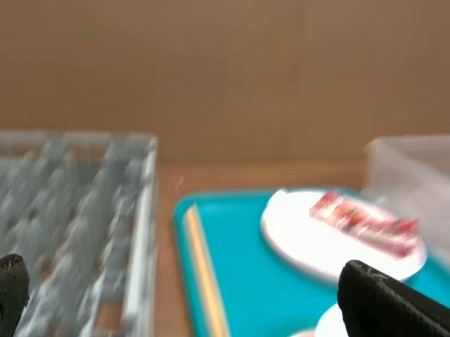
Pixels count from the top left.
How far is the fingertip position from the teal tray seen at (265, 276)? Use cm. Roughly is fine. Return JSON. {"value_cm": 30}
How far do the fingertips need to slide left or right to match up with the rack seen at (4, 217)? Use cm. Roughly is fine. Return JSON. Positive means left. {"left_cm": 23}
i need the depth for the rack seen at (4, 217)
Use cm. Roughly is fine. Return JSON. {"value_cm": 41}
